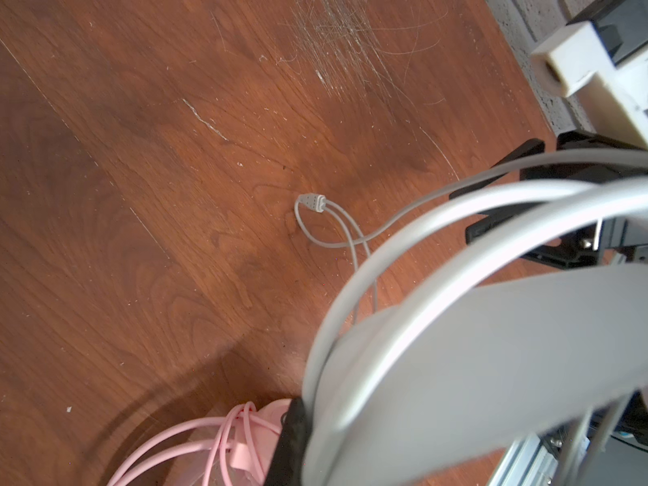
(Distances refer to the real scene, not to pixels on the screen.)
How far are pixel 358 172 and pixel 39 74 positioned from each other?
302 mm

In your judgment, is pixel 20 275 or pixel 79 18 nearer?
pixel 20 275

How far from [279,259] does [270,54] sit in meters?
0.213

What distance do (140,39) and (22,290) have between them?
22.7cm

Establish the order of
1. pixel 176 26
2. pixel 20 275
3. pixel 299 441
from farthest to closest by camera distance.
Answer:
pixel 176 26
pixel 20 275
pixel 299 441

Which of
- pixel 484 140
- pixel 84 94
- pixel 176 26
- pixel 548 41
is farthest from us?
pixel 484 140

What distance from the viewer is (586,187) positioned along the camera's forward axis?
7.7 centimetres

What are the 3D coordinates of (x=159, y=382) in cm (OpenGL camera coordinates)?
(-14.2, -11.3, -22.6)

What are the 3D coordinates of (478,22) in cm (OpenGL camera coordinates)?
(24.1, 32.2, -44.9)

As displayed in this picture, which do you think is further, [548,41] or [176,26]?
[176,26]

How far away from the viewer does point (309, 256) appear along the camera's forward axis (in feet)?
0.961

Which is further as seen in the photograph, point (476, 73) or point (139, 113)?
point (476, 73)

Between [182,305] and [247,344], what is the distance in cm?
6.9

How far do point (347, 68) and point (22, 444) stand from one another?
17.72 inches

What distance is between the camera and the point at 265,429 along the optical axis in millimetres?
195

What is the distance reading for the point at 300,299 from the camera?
283 mm

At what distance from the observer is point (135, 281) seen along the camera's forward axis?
0.229 m

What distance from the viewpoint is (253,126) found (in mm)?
287

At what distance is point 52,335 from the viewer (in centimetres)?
20.3

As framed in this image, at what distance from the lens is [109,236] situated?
0.741 ft

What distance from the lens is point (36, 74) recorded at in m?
0.221

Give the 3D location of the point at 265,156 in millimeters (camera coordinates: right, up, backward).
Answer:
(-62, 84, -288)

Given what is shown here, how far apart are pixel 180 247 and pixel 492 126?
46.5 centimetres
